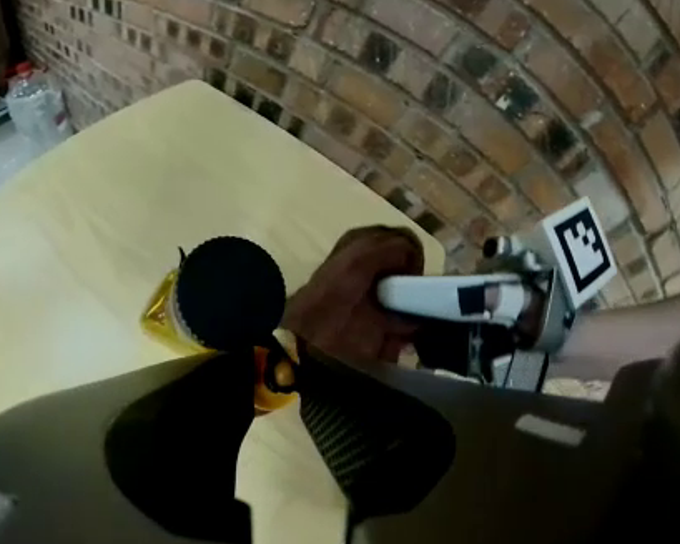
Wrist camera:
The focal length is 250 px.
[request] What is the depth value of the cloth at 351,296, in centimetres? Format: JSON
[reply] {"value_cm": 17.8}
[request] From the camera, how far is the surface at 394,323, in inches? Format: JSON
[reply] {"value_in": 7.4}
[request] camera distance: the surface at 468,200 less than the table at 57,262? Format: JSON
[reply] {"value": false}
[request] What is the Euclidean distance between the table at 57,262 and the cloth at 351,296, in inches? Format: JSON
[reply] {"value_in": 12.0}
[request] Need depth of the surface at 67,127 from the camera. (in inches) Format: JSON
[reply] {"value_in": 23.9}
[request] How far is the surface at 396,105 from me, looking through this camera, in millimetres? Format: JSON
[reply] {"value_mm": 315}
